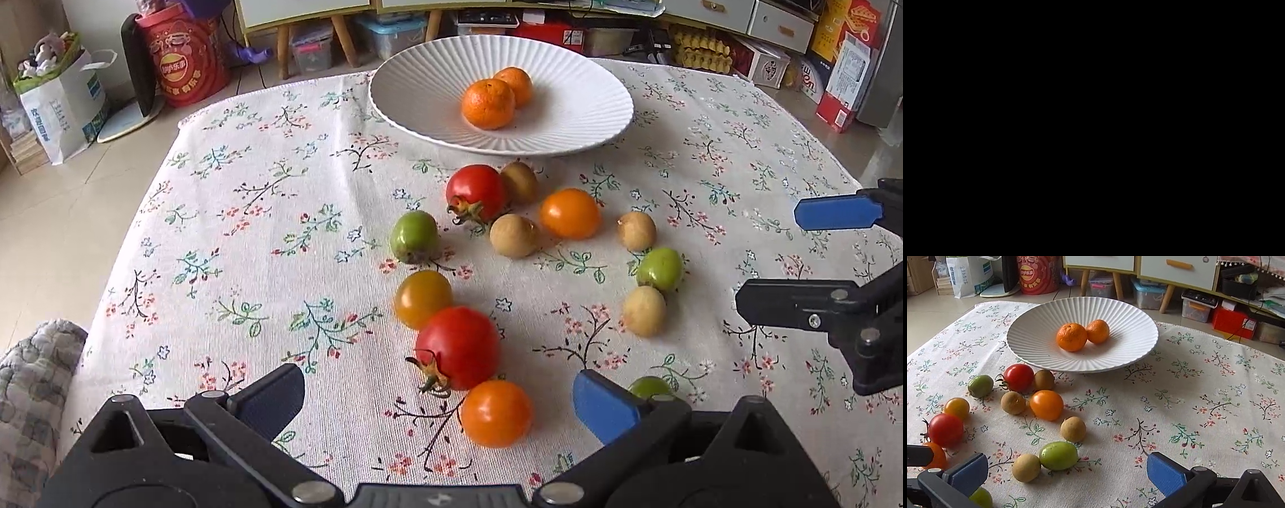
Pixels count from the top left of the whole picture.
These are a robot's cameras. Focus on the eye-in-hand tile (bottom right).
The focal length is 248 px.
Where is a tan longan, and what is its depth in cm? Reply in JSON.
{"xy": [1026, 468], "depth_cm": 20.8}
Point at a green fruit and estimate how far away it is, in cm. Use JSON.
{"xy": [1058, 455], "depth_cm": 21.2}
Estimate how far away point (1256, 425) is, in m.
0.240
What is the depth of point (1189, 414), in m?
0.263
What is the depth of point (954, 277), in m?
1.417
